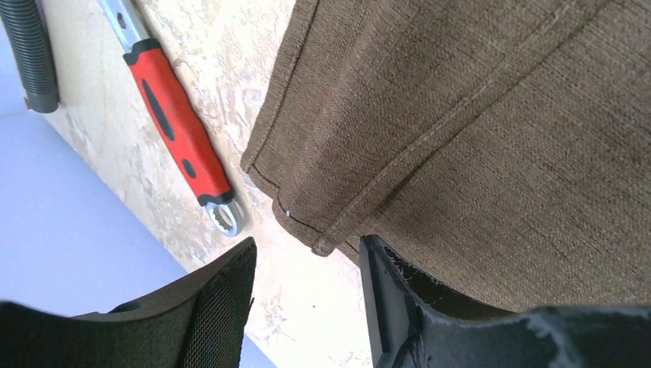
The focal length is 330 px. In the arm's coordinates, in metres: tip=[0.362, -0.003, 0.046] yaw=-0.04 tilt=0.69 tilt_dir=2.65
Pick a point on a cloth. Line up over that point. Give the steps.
Cloth: pixel (451, 137)
Spot straight below the gripper: (334, 224)
Offset right in the image ≈ 0.042 m
Offset up in the image ≈ 0.053 m
Image right, in the arm's axes = (cos(yaw), sin(yaw)) = (cos(-0.04), sin(-0.04)) = (0.999, -0.040)
Image up, in the arm's axes = (-sin(yaw), cos(yaw)) = (0.040, 0.999)
Move = offset right · image right + offset up · image up = 0.042 · (0.999, -0.040) + 0.053 · (0.040, 0.999) = (0.044, 0.051) m
Goal = tip + move = (0.362, -0.003) + (0.044, 0.051) = (0.406, 0.048) m
Distance to move = √(0.044² + 0.051²) = 0.067 m
Lined up to begin with (within 0.02 m)? 0.067 ≥ 0.02, so no
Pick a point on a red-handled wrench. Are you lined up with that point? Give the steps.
Red-handled wrench: pixel (175, 118)
Spot straight below the gripper: (334, 224)
Offset right in the image ≈ -0.119 m
Offset up in the image ≈ 0.029 m
Image right, in the arm's axes = (cos(yaw), sin(yaw)) = (cos(-0.04), sin(-0.04)) = (0.999, -0.040)
Image up, in the arm's axes = (-sin(yaw), cos(yaw)) = (0.040, 0.999)
Move = offset right · image right + offset up · image up = -0.119 · (0.999, -0.040) + 0.029 · (0.040, 0.999) = (-0.118, 0.034) m
Goal = tip + move = (0.362, -0.003) + (-0.118, 0.034) = (0.244, 0.031) m
Distance to move = √((-0.118)² + 0.034²) = 0.123 m
Lined up (within 0.02 m)? 0.123 ≥ 0.02, so no
